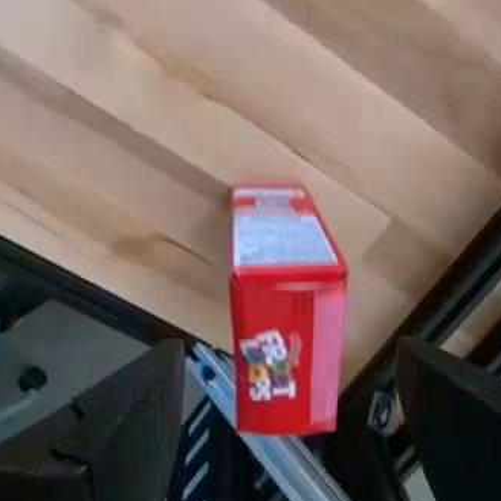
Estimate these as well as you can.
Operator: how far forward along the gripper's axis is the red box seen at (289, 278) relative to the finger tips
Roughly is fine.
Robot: Approximately 7 cm.
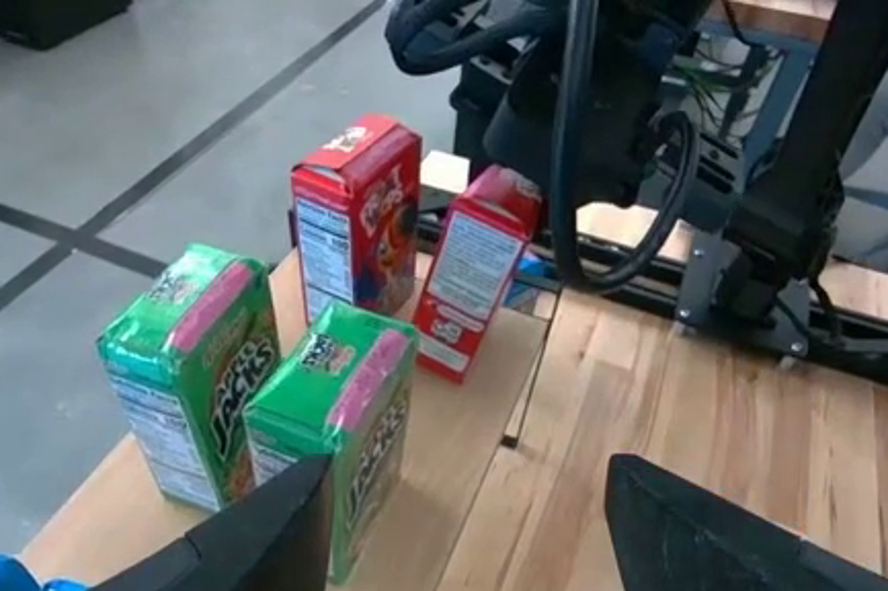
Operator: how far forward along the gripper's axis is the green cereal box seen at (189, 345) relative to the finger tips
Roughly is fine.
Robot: Approximately 16 cm.
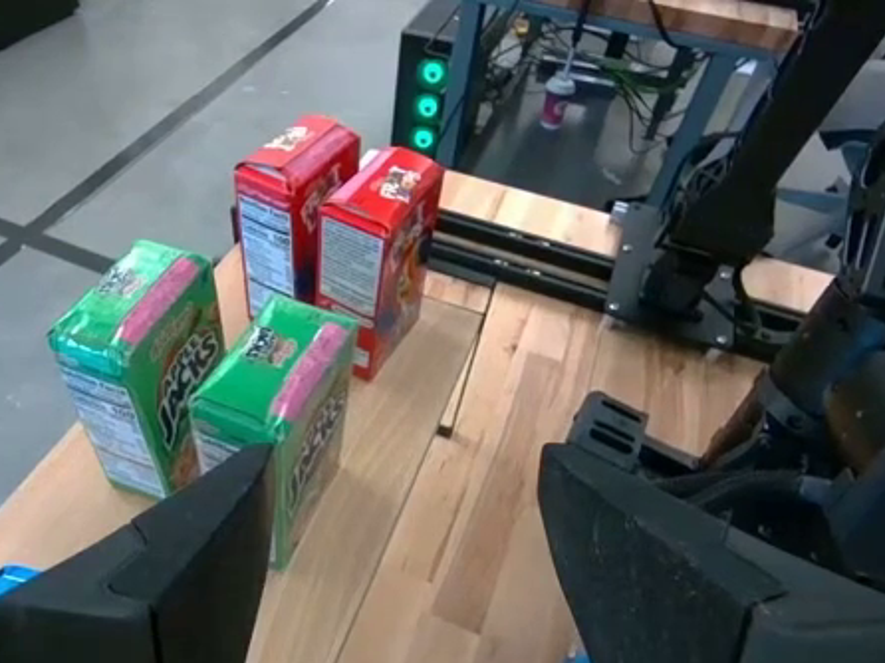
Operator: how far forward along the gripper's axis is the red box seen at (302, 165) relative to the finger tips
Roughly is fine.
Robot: Approximately 27 cm.
